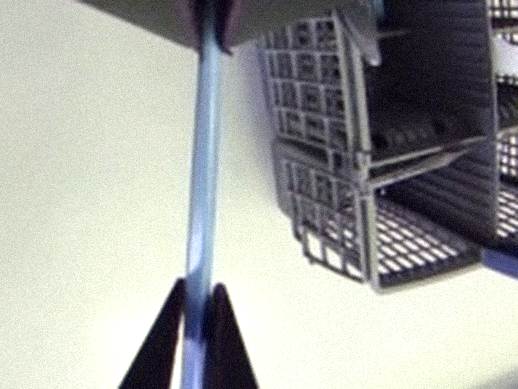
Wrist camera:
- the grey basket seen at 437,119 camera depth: 29.3 cm
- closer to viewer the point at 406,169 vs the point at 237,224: The point at 406,169
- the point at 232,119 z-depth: 34.7 cm
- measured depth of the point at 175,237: 35.2 cm
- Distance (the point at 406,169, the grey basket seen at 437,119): 3.8 cm
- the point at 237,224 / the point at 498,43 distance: 18.6 cm
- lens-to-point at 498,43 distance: 26.7 cm
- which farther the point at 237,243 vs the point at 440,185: The point at 237,243
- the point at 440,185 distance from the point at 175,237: 15.6 cm
